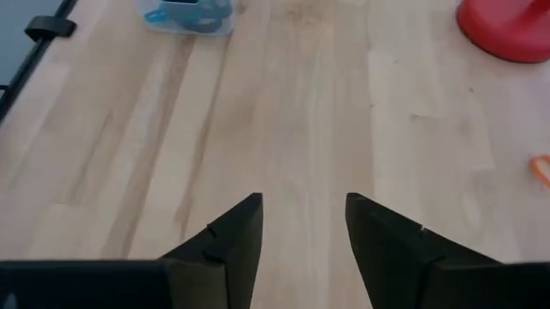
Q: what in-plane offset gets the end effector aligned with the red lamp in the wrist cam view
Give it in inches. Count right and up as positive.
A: (12, 4)
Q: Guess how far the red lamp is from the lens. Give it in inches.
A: 15
